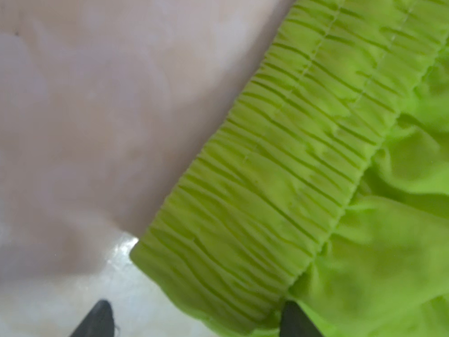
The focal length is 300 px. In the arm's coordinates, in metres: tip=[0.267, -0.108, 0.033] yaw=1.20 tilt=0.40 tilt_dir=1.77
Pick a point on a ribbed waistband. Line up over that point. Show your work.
Ribbed waistband: at (252, 211)
Going straight down, the gripper lands at: (191, 316)
Offset right in the picture: about 0.022 m
Offset up in the picture: about 0.029 m
Picture right, in the arm's axes = (cos(yaw), sin(yaw)) = (cos(1.20), sin(1.20)) = (0.362, 0.932)
Picture up, in the arm's axes = (-sin(yaw), cos(yaw)) = (-0.932, 0.362)
Move = offset right * picture right + offset up * picture up = 0.022 * (0.362, 0.932) + 0.029 * (-0.932, 0.362) = (-0.019, 0.031) m
Target = tip + move = (0.267, -0.108) + (-0.019, 0.031) = (0.248, -0.077) m
Distance to move = sqrt((-0.019)^2 + 0.031^2) = 0.036 m
Already lined up (within 0.02 m)? 0.036 >= 0.02, so no
